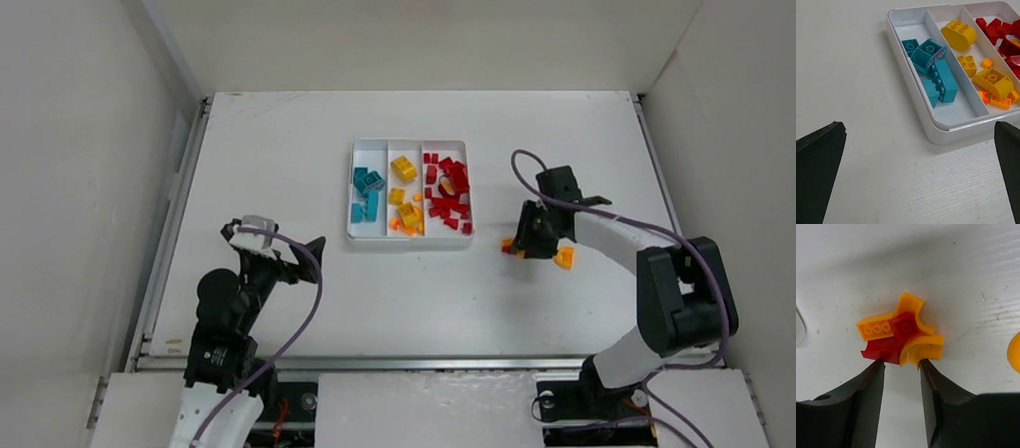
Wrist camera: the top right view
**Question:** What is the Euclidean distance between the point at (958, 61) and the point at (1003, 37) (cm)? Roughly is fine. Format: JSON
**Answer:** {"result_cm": 15}

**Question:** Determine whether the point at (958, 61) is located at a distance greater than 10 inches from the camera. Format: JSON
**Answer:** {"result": true}

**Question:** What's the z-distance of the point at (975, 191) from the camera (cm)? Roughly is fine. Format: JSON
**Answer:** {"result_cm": 32}

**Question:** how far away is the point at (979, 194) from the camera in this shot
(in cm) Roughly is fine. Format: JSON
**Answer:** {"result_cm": 32}

